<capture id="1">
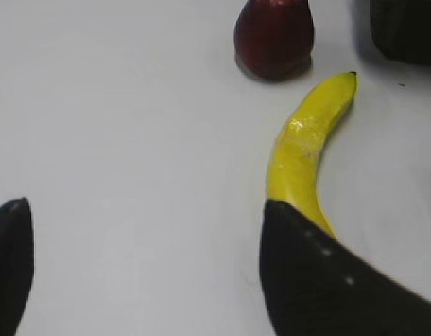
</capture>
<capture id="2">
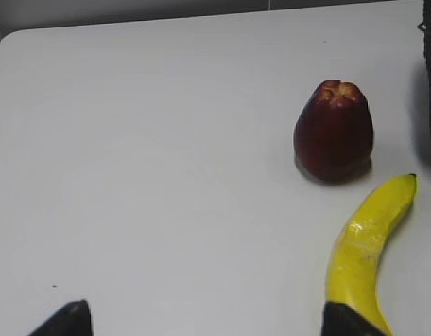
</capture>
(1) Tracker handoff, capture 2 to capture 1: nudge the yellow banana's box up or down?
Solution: up
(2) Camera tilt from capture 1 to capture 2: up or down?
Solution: up
